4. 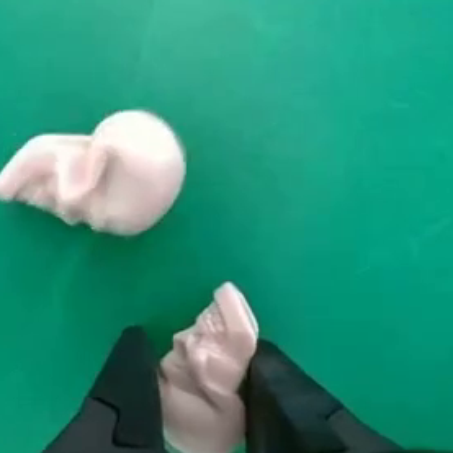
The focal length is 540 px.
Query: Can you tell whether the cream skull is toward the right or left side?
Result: left
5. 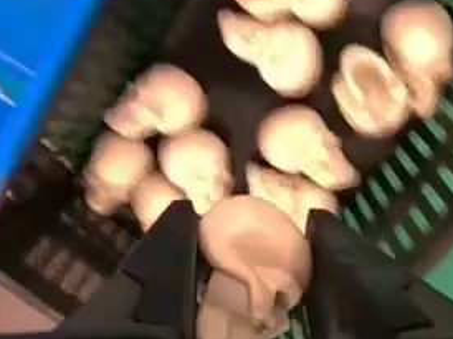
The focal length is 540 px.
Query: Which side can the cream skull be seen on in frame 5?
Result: right
